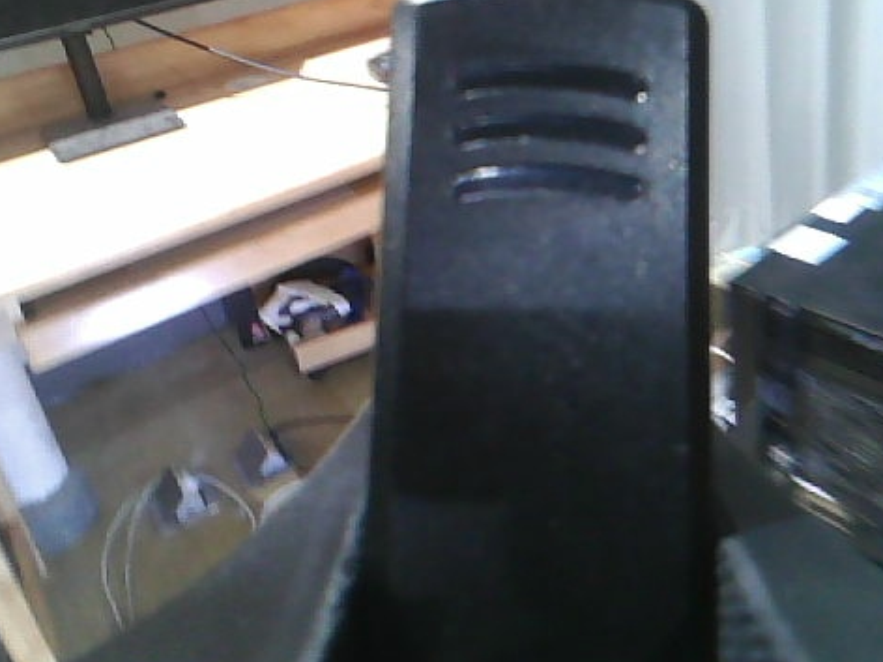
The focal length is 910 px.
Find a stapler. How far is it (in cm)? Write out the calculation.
Location: (539, 337)
Edge pixels: (376, 345), (706, 345)
Apparent size = 706 − 376 = 330 px
Physical size ≈ 3.5 cm
Depth = focal length × physical size / apparent size = 910 × 3.5 / 330 = 9.7 cm
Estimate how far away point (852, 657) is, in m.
0.065
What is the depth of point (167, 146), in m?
1.211
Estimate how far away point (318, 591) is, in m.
0.077
